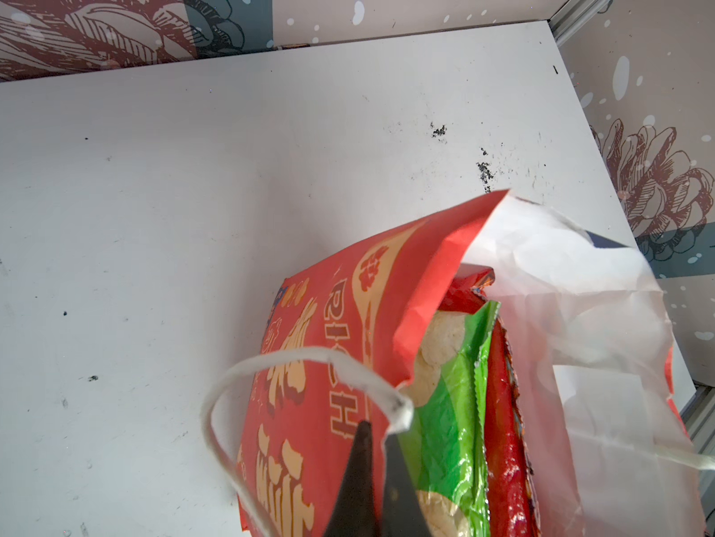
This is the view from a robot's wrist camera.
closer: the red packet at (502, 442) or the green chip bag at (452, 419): The green chip bag
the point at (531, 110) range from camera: 0.490 m
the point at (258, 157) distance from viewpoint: 0.341 m
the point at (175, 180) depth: 0.313 m
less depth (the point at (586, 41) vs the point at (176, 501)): The point at (176, 501)
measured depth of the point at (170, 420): 0.285 m
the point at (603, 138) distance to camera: 0.575 m
